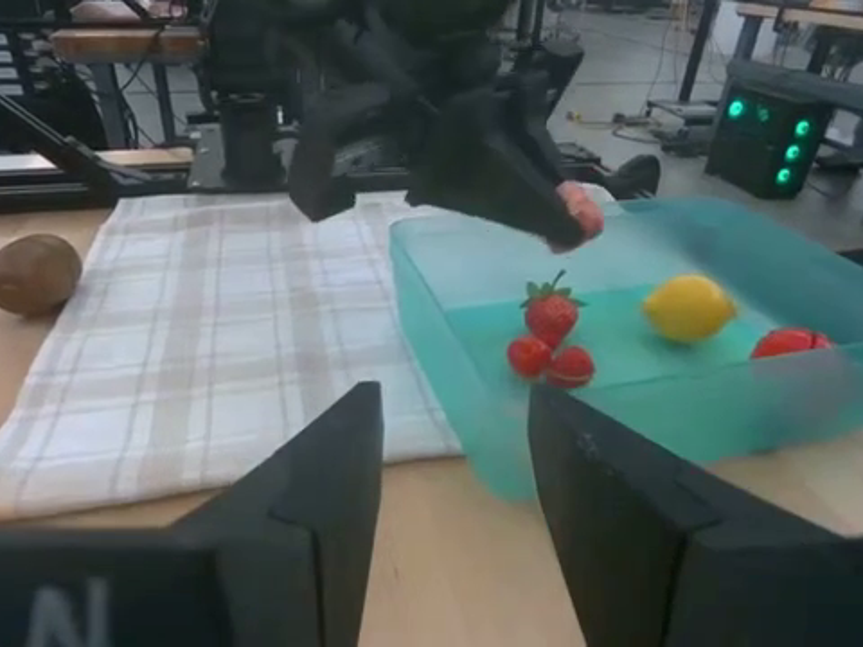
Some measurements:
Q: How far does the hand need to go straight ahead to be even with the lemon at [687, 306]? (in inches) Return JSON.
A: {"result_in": 9.7}
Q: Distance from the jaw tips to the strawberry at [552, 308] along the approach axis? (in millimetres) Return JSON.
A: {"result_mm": 250}
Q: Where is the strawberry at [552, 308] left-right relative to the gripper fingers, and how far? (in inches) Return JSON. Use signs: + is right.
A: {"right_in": 3.3}
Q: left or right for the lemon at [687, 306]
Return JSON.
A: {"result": "right"}
